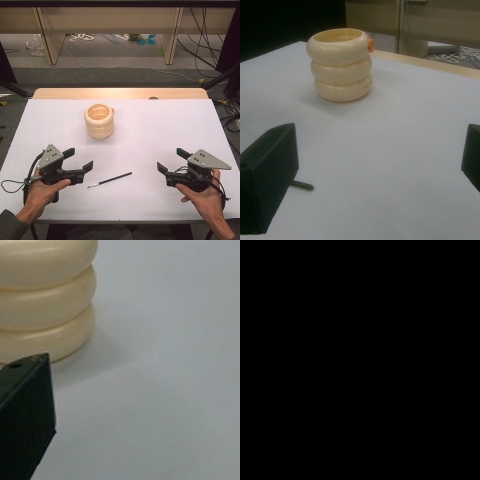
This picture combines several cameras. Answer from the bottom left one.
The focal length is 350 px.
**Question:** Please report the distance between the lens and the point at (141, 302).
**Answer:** Estimated at 35.4 centimetres.

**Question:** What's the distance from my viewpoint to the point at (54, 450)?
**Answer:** I'd say 21.5 centimetres.

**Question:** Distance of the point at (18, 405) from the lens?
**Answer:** Looks like 8.1 centimetres.

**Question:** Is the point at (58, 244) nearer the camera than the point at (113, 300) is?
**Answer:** yes

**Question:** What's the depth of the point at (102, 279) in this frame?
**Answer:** It's about 38.4 centimetres away.

